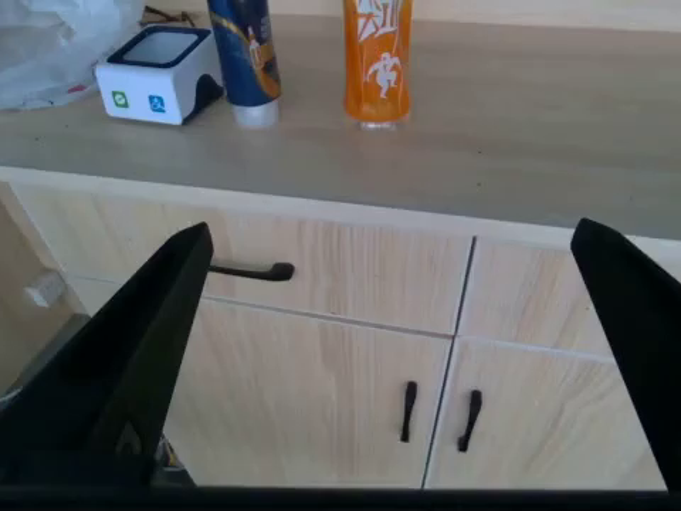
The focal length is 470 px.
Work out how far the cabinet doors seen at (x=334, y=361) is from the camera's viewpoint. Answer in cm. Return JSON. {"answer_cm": 56.8}
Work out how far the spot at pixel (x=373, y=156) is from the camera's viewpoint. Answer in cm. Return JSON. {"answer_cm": 45.0}
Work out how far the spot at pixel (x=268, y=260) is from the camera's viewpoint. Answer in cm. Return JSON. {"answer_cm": 45.8}
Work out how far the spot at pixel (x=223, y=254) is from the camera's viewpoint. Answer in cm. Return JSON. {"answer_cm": 46.6}
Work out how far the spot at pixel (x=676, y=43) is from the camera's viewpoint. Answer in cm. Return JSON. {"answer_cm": 61.1}
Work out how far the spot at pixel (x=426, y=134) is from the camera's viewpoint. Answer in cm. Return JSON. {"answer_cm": 47.8}
